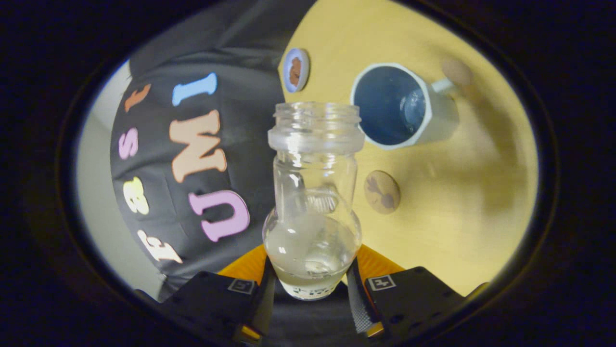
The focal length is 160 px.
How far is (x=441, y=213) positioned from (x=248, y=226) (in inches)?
33.03

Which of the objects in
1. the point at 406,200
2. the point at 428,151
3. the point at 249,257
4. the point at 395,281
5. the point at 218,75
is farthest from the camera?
the point at 218,75

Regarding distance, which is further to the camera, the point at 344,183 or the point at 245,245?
the point at 245,245

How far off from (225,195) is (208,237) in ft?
1.048

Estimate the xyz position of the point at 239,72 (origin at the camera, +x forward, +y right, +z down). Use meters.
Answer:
(0.616, -0.412, -0.694)

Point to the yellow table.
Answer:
(457, 203)

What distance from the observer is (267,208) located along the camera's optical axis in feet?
2.613

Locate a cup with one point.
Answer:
(401, 105)

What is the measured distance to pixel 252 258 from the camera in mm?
99

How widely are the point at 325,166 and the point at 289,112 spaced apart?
3.1cm

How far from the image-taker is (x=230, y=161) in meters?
0.701

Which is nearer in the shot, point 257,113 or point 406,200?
point 406,200

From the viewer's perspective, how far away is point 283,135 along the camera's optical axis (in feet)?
0.211

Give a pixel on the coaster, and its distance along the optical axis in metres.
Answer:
(381, 192), 0.276 metres

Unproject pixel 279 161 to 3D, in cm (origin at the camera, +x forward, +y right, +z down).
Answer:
(7.3, -1.6, -1.0)

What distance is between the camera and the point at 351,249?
3.40 inches

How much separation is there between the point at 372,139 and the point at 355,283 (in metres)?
0.132

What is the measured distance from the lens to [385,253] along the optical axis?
0.972 ft

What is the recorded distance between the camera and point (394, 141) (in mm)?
120

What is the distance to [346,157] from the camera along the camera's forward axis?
6.9 centimetres
